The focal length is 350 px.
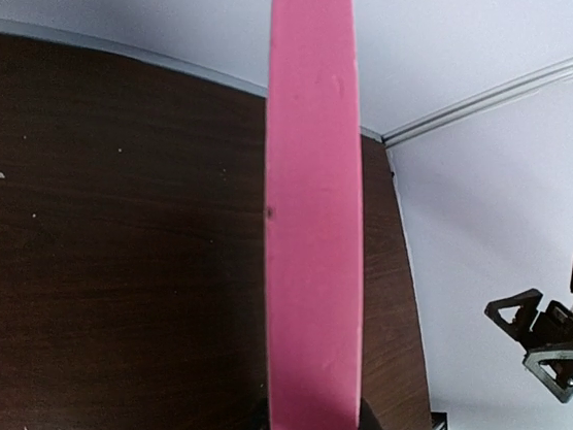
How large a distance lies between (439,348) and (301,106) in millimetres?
814

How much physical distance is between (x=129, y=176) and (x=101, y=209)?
2.05 inches

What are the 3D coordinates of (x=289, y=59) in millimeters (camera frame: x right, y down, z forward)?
(0, -35, 72)

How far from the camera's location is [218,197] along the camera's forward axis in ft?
1.447

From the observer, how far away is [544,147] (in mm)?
584

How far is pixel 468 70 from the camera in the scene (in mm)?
587

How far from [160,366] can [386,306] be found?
45.1 cm

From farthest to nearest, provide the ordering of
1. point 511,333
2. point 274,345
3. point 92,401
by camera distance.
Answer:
point 511,333, point 92,401, point 274,345

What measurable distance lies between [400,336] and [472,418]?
1.010ft

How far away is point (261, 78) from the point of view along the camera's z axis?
0.540m

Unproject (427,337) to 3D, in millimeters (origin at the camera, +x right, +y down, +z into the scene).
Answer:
(336, 293, 747)

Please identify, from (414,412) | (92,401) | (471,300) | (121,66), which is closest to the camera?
(92,401)

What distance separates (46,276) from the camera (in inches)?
10.77

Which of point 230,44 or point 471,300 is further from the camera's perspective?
point 471,300

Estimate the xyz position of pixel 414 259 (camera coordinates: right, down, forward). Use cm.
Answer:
(31.0, 10.6, 79.5)

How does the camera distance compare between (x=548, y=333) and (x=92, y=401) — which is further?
(x=548, y=333)

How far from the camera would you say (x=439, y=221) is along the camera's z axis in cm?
75.6

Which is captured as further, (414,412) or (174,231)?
(414,412)

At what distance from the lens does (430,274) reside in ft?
2.497

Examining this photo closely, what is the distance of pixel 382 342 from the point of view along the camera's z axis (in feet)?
1.950

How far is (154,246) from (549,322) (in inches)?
18.03

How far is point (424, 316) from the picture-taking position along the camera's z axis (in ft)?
2.490

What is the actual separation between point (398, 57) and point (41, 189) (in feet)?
1.832
